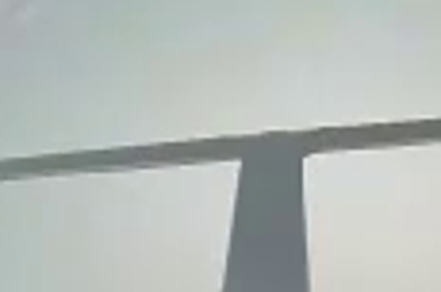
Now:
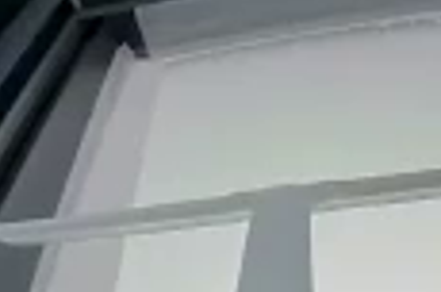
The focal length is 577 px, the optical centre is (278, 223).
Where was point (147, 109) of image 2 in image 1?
out of view
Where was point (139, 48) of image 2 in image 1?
out of view
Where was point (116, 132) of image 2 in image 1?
out of view
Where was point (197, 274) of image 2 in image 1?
out of view
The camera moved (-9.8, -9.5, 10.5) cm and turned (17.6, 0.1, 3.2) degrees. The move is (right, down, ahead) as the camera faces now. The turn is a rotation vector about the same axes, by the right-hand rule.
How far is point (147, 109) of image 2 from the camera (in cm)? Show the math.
Match in image 1: out of view, so can't triangulate
Depth by eye ≈ 38.5 cm
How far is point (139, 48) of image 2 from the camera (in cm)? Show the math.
Match in image 1: out of view, so can't triangulate
Depth by eye ≈ 43.5 cm
